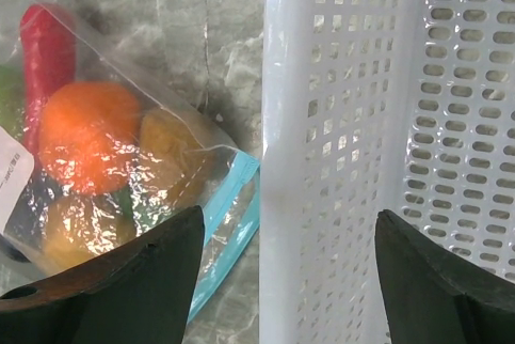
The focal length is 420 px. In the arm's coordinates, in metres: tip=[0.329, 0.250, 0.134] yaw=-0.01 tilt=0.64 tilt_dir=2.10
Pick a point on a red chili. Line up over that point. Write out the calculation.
Red chili: at (48, 25)
Going straight down, the gripper lands at: (363, 137)
Error right in the image ≈ -0.201 m
Error up in the image ≈ 0.065 m
Image right, in the arm's axes = (cos(yaw), sin(yaw)) = (cos(-0.01), sin(-0.01)) = (1.000, -0.010)
Image up, in the arm's axes = (-sin(yaw), cos(yaw)) = (0.010, 1.000)
Move = error right * image right + error up * image up = -0.201 * (1.000, -0.010) + 0.065 * (0.010, 1.000) = (-0.200, 0.067) m
New position = tip + move = (0.329, 0.250) + (-0.200, 0.067) = (0.129, 0.317) m
Length of the move = sqrt((-0.200)^2 + 0.067^2) = 0.211 m
Lined up before the move (within 0.02 m)? 0.211 >= 0.02, so no
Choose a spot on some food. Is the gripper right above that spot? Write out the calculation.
Food: at (91, 118)
Going straight down, the gripper lands at: (363, 137)
Error right in the image ≈ -0.152 m
Error up in the image ≈ 0.012 m
Image right, in the arm's axes = (cos(yaw), sin(yaw)) = (cos(-0.01), sin(-0.01)) = (1.000, -0.010)
Image up, in the arm's axes = (-sin(yaw), cos(yaw)) = (0.010, 1.000)
Move = error right * image right + error up * image up = -0.152 * (1.000, -0.010) + 0.012 * (0.010, 1.000) = (-0.152, 0.014) m
New position = tip + move = (0.329, 0.250) + (-0.152, 0.014) = (0.177, 0.264) m
Length of the move = sqrt((-0.152)^2 + 0.014^2) = 0.153 m
Lined up (within 0.02 m)? 0.153 >= 0.02, so no
